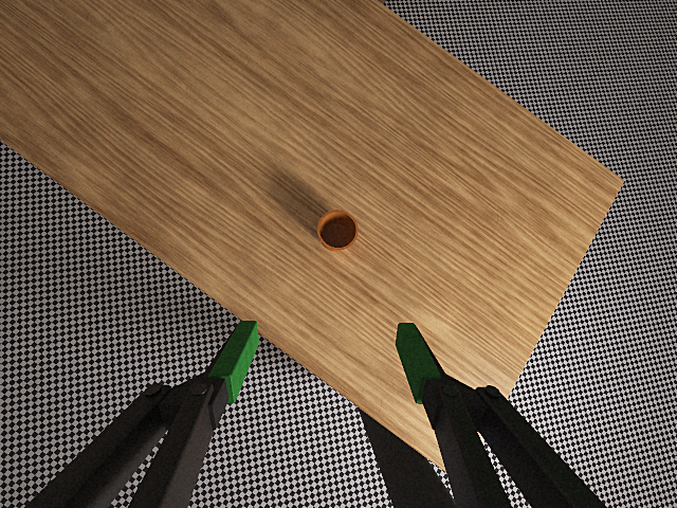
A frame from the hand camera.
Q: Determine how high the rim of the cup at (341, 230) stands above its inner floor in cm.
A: 3.8
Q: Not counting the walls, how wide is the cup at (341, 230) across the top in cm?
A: 4.5
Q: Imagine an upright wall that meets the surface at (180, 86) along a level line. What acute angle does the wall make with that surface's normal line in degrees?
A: 0
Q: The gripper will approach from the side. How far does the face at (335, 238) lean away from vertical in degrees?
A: 90
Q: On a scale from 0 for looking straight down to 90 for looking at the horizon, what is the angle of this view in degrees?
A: 10
